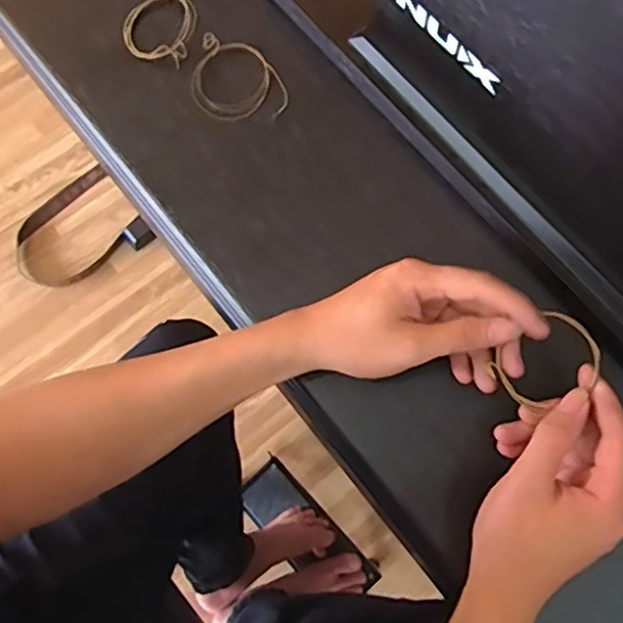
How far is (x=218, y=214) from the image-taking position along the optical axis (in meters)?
0.486

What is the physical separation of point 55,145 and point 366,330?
1.162 metres

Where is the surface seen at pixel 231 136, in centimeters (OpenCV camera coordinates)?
(-6.1, -13.4, 49.4)

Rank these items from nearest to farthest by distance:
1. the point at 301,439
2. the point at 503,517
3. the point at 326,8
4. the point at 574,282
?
the point at 503,517 → the point at 574,282 → the point at 326,8 → the point at 301,439

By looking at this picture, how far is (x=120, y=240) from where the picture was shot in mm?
1248

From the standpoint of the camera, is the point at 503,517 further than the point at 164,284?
No

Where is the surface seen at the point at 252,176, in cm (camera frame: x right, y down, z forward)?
(-4.5, -10.2, 48.7)

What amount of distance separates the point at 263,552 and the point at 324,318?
0.649 m

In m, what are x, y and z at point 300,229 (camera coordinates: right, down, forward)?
(-0.008, -0.060, 0.471)

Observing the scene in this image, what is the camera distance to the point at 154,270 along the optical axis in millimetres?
1248

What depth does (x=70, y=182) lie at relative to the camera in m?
1.314

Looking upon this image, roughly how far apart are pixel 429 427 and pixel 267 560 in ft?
1.897

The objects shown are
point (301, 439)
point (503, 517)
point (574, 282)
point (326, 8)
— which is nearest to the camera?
point (503, 517)

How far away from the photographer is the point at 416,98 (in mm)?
455

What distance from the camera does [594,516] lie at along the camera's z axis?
350mm

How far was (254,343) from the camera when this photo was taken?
1.340 ft

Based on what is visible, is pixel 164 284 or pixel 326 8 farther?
pixel 164 284

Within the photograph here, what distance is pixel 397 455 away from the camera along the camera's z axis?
0.462m

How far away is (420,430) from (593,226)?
17.7cm

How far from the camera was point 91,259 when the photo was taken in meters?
1.250

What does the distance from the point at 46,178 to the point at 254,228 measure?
98.7cm

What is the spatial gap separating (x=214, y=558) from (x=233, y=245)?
52.6 cm

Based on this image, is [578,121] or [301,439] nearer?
[578,121]
